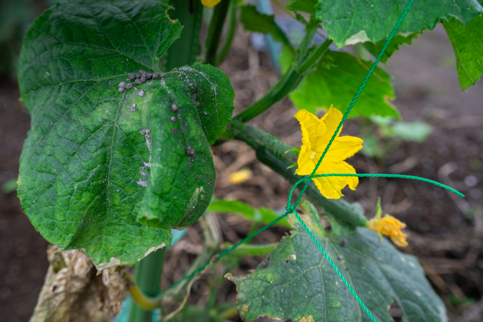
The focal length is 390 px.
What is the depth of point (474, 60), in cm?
17.5
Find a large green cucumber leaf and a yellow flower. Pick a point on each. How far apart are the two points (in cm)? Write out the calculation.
Large green cucumber leaf: at (343, 87), depth: about 28.6 cm
Yellow flower: at (334, 155), depth: about 17.7 cm
Difference across the image: about 6.1 cm
Depth difference = 28.6 - 17.7 = 10.9 cm
Straight-line distance = sqrt(difference across the image^2 + depth difference^2) = sqrt(6.1^2 + 10.9^2) = 12.5 cm
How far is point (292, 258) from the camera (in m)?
0.203
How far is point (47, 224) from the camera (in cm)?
16.8
